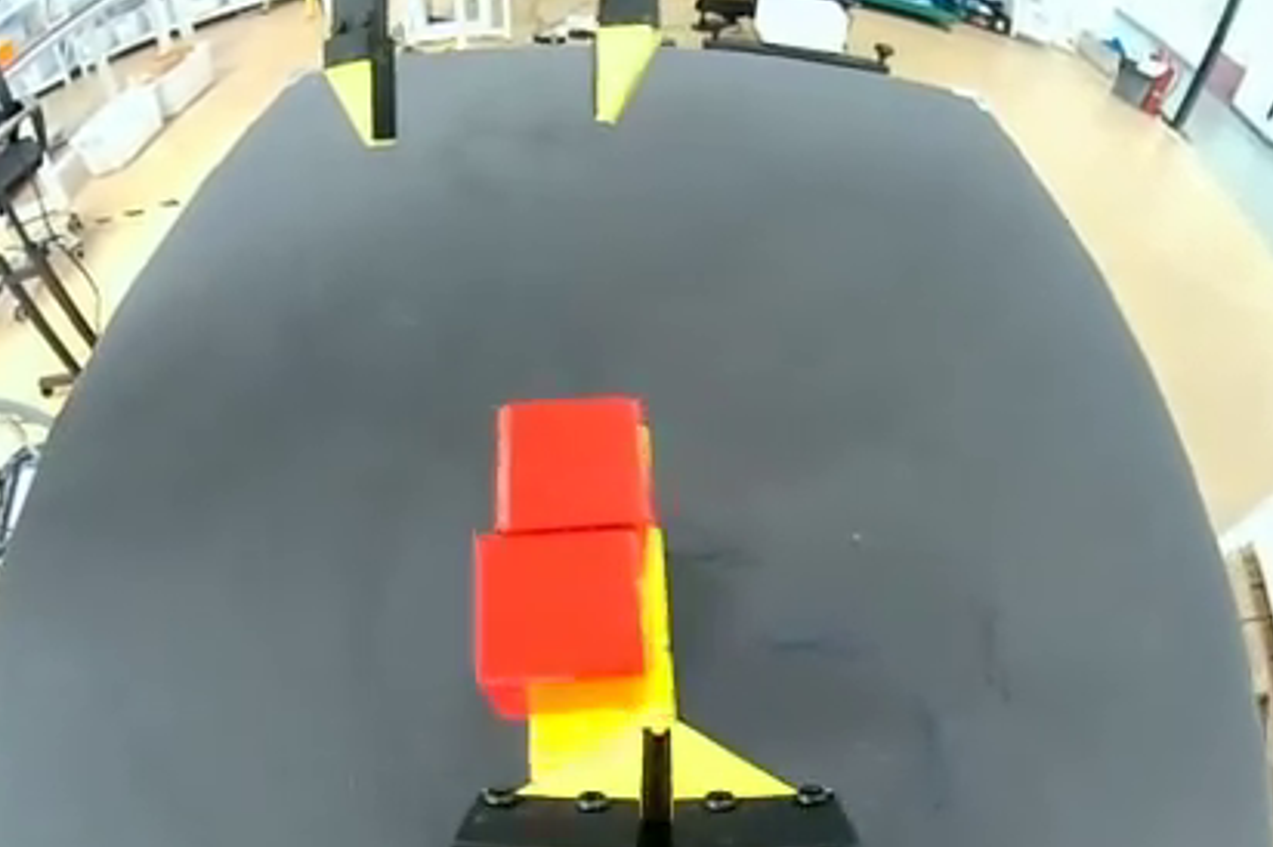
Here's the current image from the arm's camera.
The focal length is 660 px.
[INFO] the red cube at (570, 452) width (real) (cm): 3.0
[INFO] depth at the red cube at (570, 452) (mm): 131
